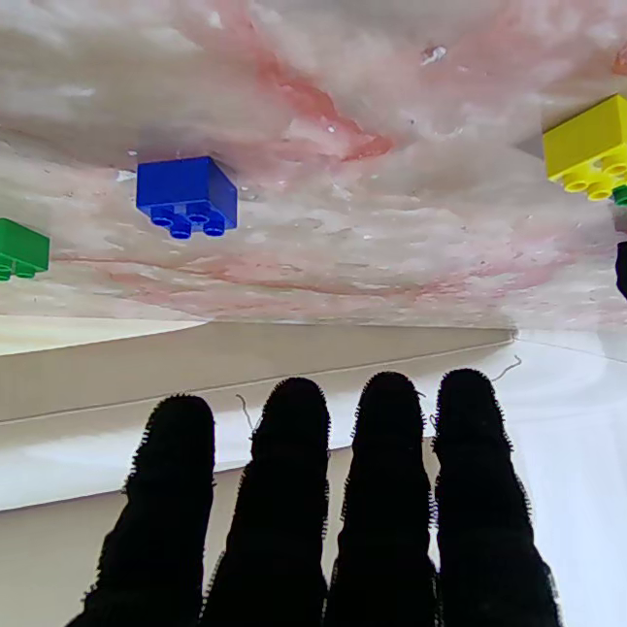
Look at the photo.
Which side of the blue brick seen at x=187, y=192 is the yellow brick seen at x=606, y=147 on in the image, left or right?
right
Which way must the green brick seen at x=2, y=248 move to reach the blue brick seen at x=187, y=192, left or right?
right
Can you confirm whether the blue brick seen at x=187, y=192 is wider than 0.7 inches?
yes
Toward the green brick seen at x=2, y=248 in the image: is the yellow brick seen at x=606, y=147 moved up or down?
down
